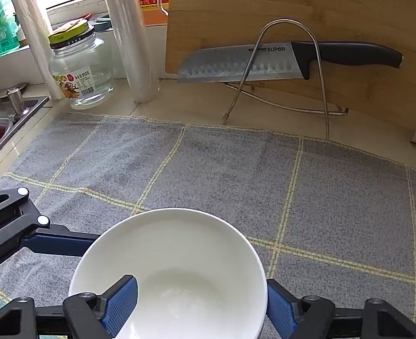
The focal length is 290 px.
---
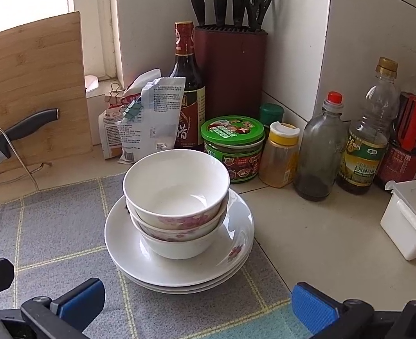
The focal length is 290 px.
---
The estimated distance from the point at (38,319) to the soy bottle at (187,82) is 449 mm.
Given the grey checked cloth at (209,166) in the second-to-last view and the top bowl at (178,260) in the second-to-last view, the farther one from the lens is the grey checked cloth.
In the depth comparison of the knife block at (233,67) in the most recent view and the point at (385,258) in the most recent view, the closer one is the point at (385,258) in the most recent view.
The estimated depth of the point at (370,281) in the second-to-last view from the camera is 222 mm.
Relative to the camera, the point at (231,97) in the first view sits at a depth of 450 mm.
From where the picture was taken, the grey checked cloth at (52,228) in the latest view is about 387 mm away.
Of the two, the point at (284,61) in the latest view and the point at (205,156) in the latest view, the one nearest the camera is the point at (205,156) in the latest view.
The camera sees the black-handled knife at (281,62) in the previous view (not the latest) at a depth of 333 mm.
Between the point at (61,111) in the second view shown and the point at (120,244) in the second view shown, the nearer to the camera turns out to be the point at (120,244) in the second view shown.
